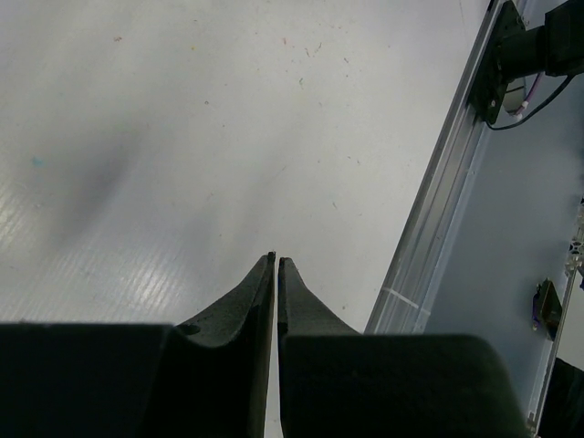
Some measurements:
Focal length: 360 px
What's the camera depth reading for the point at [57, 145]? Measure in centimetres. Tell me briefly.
The point at [57, 145] sits 23.7 centimeters from the camera.

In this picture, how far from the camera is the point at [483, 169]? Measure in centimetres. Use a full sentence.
The camera is separated from the point at [483, 169] by 54.6 centimeters.

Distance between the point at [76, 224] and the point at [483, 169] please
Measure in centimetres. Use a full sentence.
The straight-line distance between the point at [76, 224] and the point at [483, 169] is 54.4 centimeters.

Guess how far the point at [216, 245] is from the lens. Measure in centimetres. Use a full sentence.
The image puts the point at [216, 245] at a depth of 30.5 centimeters.

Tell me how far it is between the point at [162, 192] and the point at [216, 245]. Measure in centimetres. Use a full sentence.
The straight-line distance between the point at [162, 192] and the point at [216, 245] is 6.2 centimeters.

